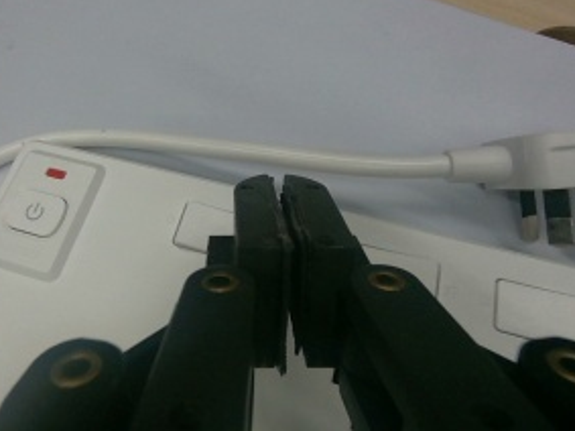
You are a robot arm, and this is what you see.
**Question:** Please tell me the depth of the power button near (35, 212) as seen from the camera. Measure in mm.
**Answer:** 135 millimetres

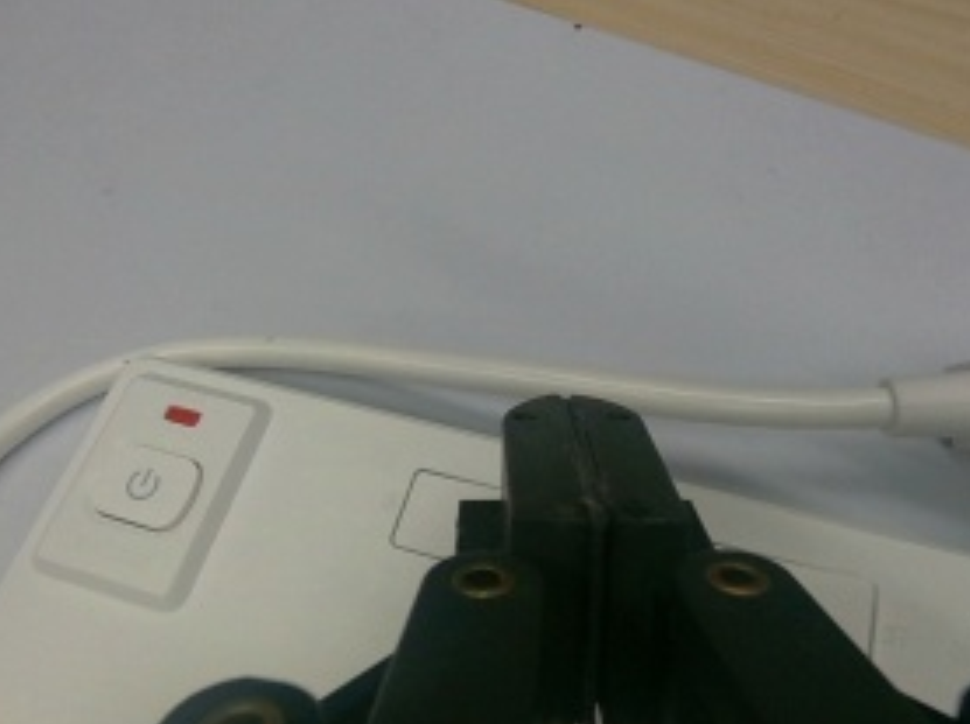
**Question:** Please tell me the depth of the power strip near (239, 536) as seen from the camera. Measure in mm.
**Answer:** 125 millimetres

